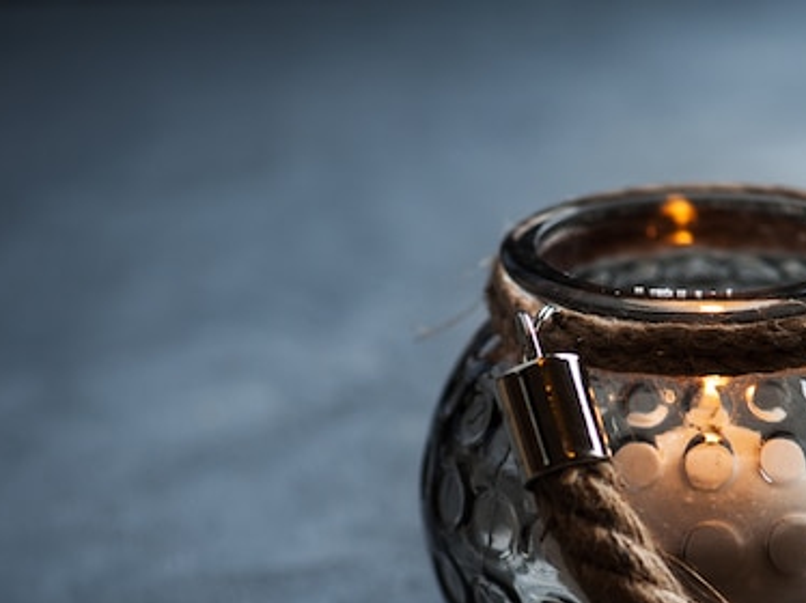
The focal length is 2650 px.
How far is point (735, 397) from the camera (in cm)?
53.1
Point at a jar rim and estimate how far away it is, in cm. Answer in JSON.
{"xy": [690, 233], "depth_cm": 59.3}
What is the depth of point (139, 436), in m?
0.771
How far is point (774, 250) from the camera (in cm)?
59.1
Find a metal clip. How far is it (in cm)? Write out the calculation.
Location: (550, 408)
Edge pixels: (520, 313), (567, 466)
Span in pixels = sqrt((567 - 520)^2 + (466 - 313)^2) = 160 px
Actual span: about 3.1 cm
Distance from the camera = focal length * actual span / span in pixels = 2650 * 3.1 / 160 = 51.3 cm
